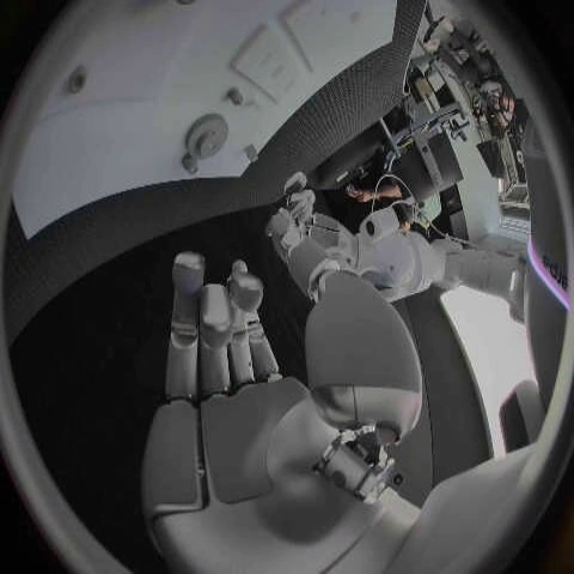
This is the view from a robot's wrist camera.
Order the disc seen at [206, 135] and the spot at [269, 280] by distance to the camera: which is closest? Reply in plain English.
The closer one is the disc seen at [206, 135].
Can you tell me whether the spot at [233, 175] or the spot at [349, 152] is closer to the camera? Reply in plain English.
Pretty sure it's the spot at [233, 175].
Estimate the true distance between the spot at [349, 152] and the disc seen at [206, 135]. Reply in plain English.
~135.3 centimeters
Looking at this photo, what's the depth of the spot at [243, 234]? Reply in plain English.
Roughly 104.2 centimeters.
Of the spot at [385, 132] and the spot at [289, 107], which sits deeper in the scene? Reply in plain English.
The spot at [385, 132].
